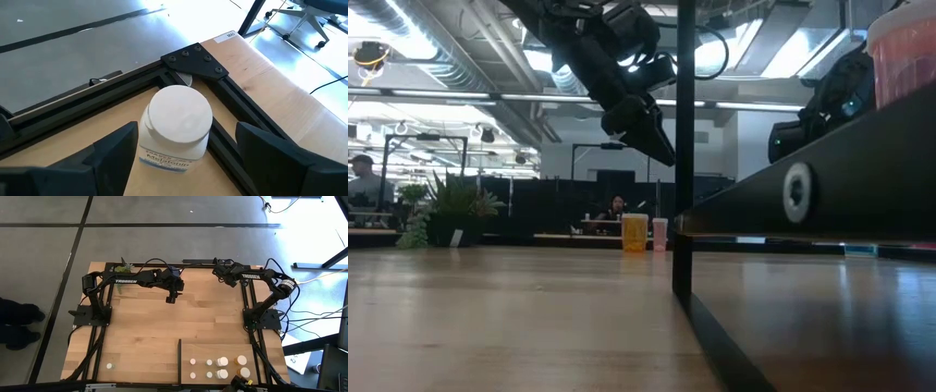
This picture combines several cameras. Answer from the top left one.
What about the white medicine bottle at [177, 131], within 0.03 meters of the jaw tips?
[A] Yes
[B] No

A

